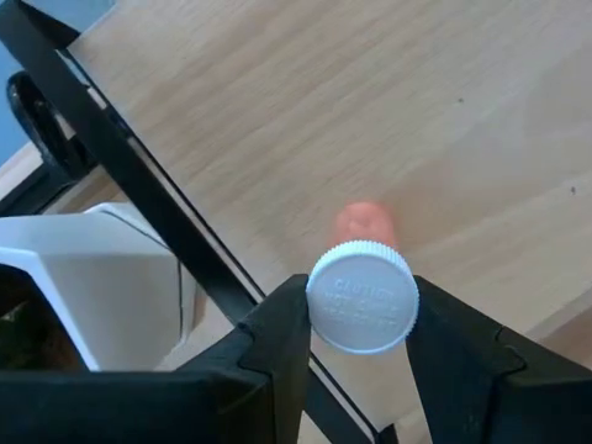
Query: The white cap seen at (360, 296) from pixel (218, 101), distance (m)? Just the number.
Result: 0.097
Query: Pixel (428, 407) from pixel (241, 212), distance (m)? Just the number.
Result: 0.099
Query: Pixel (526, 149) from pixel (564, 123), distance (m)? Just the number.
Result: 0.017
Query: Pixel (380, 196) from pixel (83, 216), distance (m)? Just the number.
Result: 0.206
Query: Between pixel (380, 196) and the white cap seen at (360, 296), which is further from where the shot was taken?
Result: pixel (380, 196)
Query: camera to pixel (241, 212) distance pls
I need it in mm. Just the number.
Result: 158
